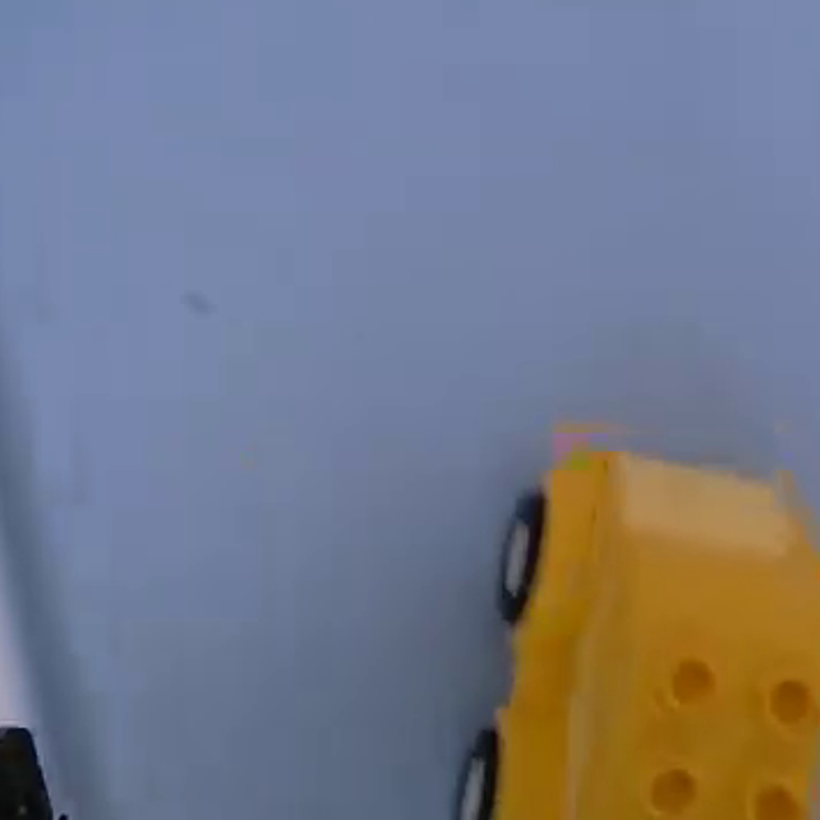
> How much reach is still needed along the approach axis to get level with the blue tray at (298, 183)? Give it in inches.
About 5.4 in
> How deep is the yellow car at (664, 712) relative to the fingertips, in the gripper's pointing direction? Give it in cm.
About 2.8 cm
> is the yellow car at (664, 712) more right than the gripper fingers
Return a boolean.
True
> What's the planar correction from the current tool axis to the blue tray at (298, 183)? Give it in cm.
Left 4.3 cm; up 3.7 cm
